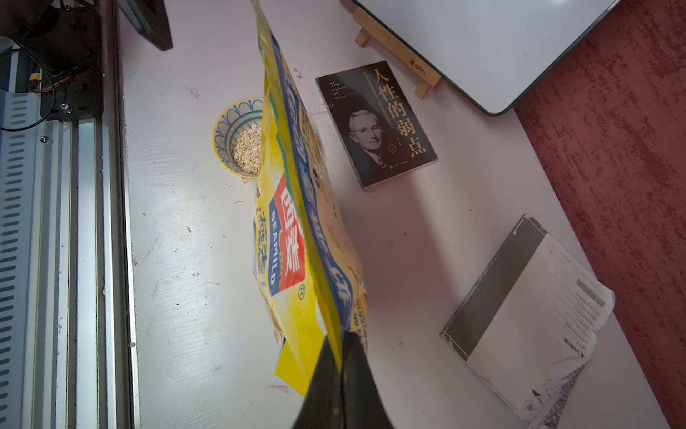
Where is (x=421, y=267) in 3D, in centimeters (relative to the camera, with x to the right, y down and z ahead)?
(12.9, 8.4, 37.6)

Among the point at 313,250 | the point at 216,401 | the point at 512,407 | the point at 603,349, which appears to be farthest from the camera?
the point at 603,349

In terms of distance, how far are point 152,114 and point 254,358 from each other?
1.231ft

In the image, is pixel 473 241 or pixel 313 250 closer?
pixel 313 250

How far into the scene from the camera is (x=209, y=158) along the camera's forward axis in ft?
1.229

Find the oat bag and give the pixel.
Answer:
(293, 208)

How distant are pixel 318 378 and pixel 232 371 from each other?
30.3cm

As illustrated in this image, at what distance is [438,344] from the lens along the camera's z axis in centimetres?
34.9

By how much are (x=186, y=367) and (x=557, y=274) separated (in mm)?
561

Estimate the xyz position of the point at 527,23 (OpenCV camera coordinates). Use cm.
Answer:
(26.8, -24.7, 34.1)

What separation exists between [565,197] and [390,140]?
1.175 ft

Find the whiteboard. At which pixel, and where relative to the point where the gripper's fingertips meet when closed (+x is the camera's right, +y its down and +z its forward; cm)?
[482,40], offset (22.3, -29.6, 27.9)

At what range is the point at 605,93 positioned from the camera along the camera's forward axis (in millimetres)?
374

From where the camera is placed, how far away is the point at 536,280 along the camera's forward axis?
0.387m

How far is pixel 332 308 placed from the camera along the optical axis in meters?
0.083

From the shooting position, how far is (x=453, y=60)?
15.96 inches

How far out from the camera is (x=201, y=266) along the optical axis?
331 millimetres

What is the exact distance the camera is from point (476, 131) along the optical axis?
1.530 feet

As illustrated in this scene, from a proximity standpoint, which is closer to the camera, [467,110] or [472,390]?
[472,390]

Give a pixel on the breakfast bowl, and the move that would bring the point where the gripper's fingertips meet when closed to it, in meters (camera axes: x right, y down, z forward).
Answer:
[226, 130], offset (-0.161, -0.156, 0.247)
